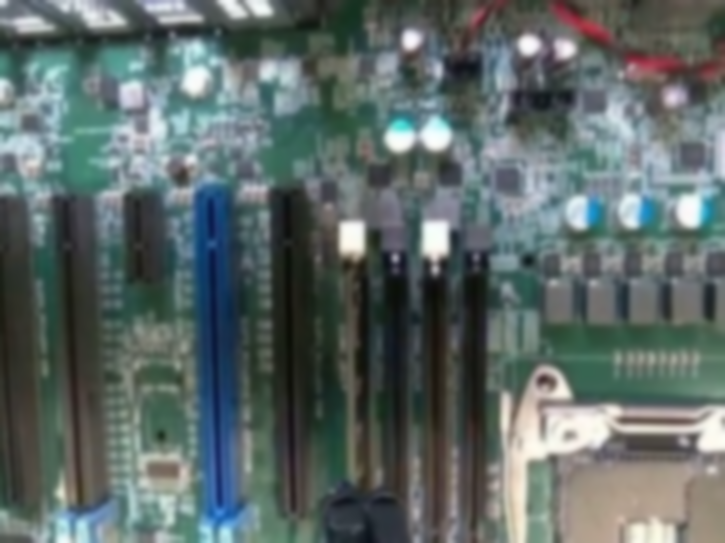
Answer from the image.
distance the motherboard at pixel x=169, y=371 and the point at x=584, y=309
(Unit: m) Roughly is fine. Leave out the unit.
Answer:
0.11
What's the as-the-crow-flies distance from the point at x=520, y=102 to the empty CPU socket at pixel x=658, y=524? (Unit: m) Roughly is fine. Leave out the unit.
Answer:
0.12
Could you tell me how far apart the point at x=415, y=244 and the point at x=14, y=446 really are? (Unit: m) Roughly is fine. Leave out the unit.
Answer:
0.13
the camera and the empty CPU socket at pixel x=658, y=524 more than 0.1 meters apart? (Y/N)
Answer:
Y.
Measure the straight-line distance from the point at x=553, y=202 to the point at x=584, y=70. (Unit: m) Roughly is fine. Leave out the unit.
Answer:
0.03
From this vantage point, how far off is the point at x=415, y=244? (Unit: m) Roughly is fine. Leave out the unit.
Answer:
0.20
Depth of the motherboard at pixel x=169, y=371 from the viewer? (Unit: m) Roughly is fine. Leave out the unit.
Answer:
0.21
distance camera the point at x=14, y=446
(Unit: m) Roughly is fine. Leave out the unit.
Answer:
0.21
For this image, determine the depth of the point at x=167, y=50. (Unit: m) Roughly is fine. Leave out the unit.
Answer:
0.21
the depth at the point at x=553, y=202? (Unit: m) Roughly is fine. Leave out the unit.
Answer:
0.20
